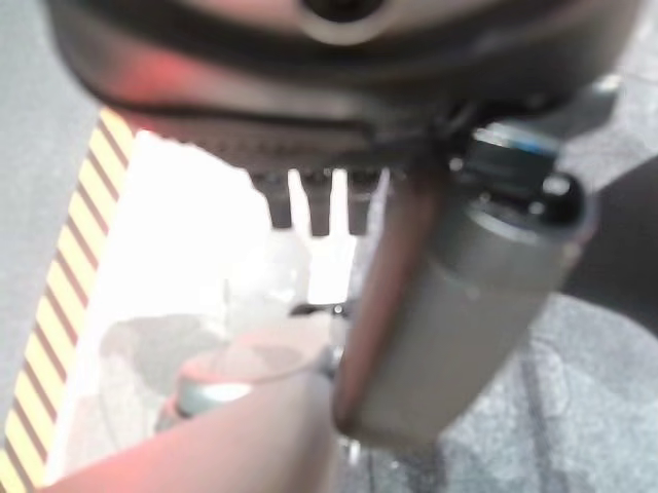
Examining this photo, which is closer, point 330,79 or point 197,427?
point 330,79

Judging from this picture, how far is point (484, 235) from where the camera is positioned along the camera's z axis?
0.06 metres

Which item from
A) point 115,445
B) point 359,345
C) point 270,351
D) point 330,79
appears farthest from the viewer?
point 115,445

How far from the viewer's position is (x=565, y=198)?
0.06 meters

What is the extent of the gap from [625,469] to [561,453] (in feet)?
0.38

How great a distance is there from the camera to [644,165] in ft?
0.93

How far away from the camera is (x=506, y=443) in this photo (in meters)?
0.47

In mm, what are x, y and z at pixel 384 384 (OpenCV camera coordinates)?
(11, 38, 94)

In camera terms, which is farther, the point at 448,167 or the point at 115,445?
the point at 115,445

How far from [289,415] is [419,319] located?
0.258 feet

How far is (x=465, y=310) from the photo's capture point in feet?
0.23

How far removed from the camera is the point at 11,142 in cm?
49.1

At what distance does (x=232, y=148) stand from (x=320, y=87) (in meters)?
0.03

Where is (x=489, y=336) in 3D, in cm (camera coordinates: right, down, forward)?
(3.4, 1.9, 7.5)

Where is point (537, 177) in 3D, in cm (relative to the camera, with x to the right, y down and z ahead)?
(3.7, -1.6, 6.0)

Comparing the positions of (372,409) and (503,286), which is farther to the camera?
(372,409)

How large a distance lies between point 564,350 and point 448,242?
0.57 metres

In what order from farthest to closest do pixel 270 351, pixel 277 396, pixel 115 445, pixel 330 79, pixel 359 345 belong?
pixel 115 445, pixel 270 351, pixel 277 396, pixel 359 345, pixel 330 79

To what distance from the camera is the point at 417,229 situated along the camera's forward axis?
0.07m

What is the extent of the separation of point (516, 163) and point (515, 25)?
0.02 meters

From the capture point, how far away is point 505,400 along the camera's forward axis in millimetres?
484

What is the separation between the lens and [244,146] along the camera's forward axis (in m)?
0.07

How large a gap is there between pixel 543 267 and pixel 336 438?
107 mm
